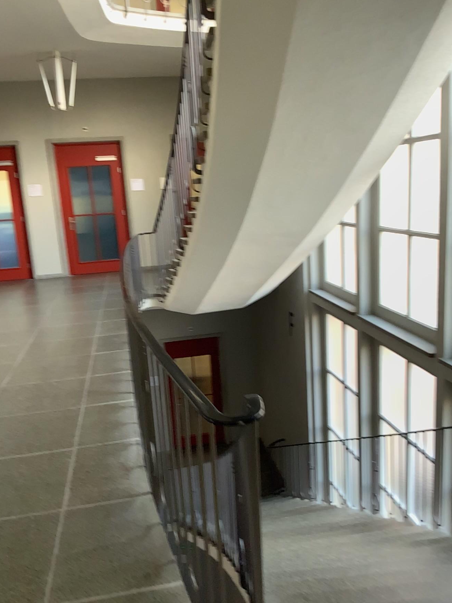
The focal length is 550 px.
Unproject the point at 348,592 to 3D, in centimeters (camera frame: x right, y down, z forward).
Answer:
(56, 132, 249)

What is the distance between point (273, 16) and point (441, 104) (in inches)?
81.6

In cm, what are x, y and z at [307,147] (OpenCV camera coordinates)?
(59, -111, 400)

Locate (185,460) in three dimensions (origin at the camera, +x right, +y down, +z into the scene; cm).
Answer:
(-14, 54, 188)

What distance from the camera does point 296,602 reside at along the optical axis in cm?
236

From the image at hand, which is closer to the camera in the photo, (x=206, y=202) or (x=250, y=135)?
(x=250, y=135)

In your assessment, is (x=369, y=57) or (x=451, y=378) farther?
(x=451, y=378)

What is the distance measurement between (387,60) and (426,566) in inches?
112

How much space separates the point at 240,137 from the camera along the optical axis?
152 inches

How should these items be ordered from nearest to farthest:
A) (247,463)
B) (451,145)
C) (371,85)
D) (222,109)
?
(247,463) < (371,85) < (222,109) < (451,145)

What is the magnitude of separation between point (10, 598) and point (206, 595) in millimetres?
921

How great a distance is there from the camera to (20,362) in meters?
4.99

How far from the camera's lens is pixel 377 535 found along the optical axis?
4.21 metres

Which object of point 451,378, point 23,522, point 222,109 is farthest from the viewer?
point 451,378

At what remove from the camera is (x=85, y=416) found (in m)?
3.82

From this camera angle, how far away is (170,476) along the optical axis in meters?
2.06

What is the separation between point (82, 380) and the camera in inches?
179

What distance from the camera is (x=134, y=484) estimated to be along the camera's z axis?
2.90 meters

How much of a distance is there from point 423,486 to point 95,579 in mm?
3271

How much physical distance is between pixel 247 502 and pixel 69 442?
2.11 metres

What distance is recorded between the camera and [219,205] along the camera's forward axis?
15.4 feet

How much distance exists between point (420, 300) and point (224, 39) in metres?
2.91

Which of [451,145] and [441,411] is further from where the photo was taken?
[441,411]
